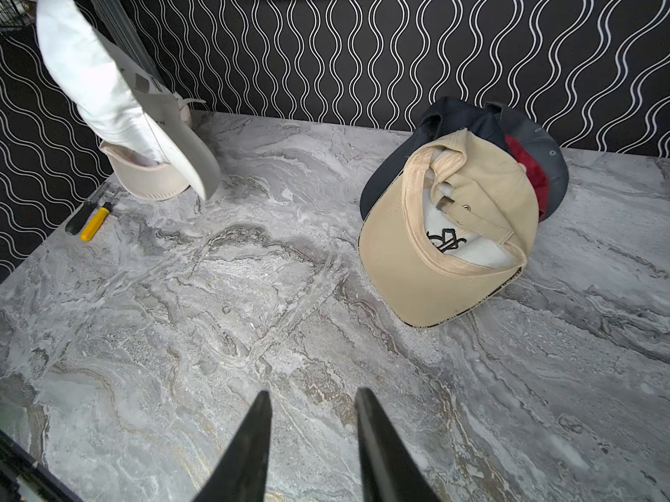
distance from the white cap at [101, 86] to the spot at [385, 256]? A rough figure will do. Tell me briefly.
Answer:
I get 17 in.
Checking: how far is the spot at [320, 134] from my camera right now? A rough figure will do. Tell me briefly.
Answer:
I'd estimate 25 in.
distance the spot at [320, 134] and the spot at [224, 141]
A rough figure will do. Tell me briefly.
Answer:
The distance is about 9 in.
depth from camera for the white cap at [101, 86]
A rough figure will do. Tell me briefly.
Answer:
14 in, roughly.
